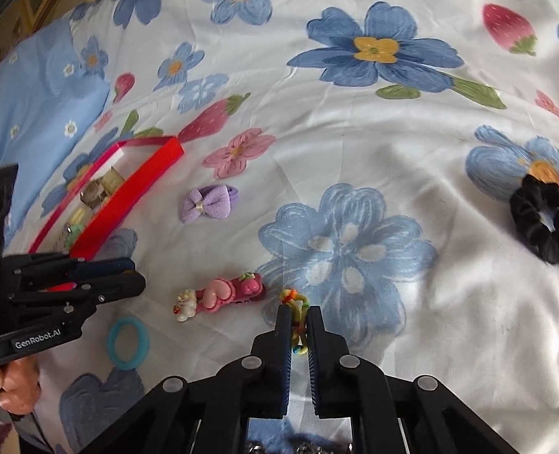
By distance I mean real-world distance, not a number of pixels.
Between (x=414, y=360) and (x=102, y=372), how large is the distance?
7.71 inches

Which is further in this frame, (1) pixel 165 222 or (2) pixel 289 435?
(1) pixel 165 222

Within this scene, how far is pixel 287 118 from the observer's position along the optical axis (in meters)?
0.259

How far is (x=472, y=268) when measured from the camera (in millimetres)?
113

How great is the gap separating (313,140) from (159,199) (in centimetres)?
16.5

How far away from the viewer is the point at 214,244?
179 mm

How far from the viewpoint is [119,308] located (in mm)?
162

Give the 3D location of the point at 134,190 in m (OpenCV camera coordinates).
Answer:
(-0.166, -0.044, 0.256)

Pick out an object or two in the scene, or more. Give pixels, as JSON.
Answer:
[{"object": "blue pillow", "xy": [30, 87]}, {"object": "small multicoloured elastic band", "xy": [297, 300]}, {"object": "black scrunchie", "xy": [548, 219]}]

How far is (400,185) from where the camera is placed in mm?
163

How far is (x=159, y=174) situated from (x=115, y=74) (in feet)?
2.017

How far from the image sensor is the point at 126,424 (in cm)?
4.2

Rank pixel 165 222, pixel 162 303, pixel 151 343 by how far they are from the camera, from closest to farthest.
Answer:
pixel 151 343
pixel 162 303
pixel 165 222

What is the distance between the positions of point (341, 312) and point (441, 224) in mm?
84

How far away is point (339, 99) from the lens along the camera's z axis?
0.835 feet

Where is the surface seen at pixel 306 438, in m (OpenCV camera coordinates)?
(0.010, 0.095, 0.085)

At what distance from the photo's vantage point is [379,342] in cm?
10.8

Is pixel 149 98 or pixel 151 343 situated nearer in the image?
pixel 151 343
